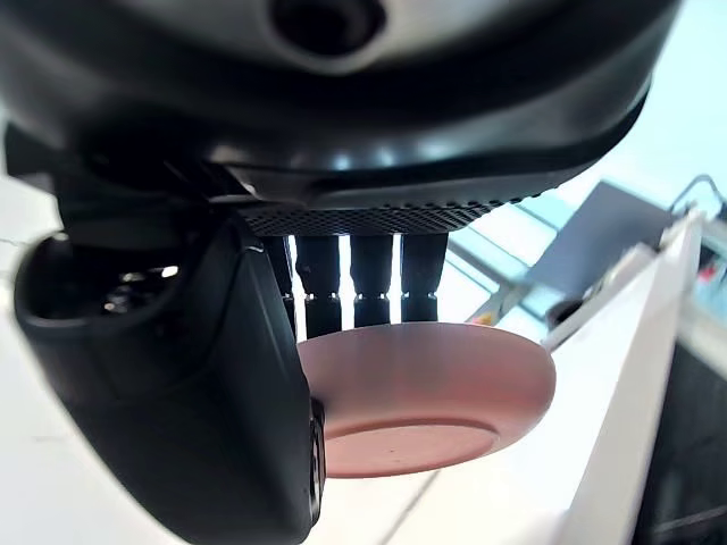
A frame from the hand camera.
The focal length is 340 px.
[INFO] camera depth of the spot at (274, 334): 7.1 cm
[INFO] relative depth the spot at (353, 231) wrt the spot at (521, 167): 3.6 cm
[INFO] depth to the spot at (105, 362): 4.7 cm
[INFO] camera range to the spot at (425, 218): 9.3 cm
